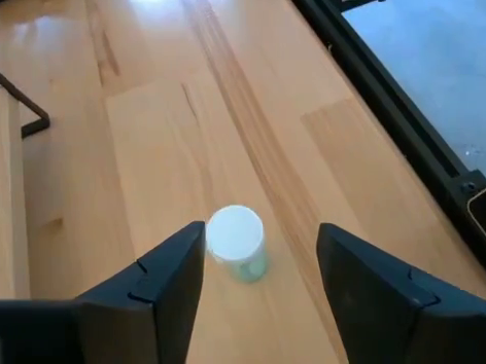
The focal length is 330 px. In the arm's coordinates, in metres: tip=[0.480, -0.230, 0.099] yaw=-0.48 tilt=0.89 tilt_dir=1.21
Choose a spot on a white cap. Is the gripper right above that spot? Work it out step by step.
White cap: pixel (235, 226)
Going straight down, the gripper lands at: (275, 300)
Offset right in the picture: about -0.014 m
Offset up in the picture: about 0.021 m
Picture right, in the arm's axes = (cos(yaw), sin(yaw)) = (cos(-0.48), sin(-0.48)) = (0.887, -0.462)
Picture up, in the arm's axes = (-sin(yaw), cos(yaw)) = (0.462, 0.887)
Move = offset right * picture right + offset up * picture up = -0.014 * (0.887, -0.462) + 0.021 * (0.462, 0.887) = (-0.003, 0.025) m
New position = tip + move = (0.480, -0.230) + (-0.003, 0.025) = (0.477, -0.205) m
Length of the move = sqrt((-0.003)^2 + 0.025^2) = 0.025 m
Lined up (within 0.02 m)? 0.025 >= 0.02, so no
